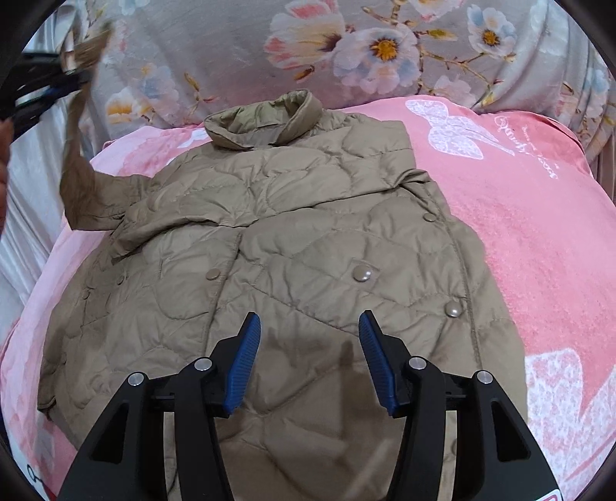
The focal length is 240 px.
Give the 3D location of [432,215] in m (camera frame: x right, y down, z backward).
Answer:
(0.116, -0.041, -0.201)

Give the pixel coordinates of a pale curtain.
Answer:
(26,200)

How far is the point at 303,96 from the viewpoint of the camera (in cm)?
33.0

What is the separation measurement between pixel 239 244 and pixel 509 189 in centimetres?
36.9

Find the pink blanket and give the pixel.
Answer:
[539, 238]

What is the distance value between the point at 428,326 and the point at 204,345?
151 mm

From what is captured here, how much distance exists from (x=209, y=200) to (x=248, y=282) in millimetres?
135

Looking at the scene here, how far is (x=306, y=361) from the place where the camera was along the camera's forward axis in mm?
134

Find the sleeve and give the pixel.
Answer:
(81,180)

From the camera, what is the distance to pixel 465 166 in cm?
28.7

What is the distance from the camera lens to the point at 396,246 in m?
0.184

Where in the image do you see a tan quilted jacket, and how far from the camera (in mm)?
(293, 238), 205 mm

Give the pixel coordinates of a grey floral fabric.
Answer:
(385, 50)

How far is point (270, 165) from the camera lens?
0.290 meters

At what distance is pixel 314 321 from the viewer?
15.1 centimetres

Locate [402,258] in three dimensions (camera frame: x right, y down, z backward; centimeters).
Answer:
(7.2, 0.0, -17.4)

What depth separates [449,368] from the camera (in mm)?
116

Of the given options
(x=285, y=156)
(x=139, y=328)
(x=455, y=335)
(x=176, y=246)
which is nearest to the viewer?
(x=455, y=335)

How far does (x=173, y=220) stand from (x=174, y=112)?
21.09 inches

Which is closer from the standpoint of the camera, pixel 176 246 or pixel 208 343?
pixel 208 343

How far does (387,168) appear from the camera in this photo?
9.92 inches

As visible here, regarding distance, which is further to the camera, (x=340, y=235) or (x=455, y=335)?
(x=340, y=235)
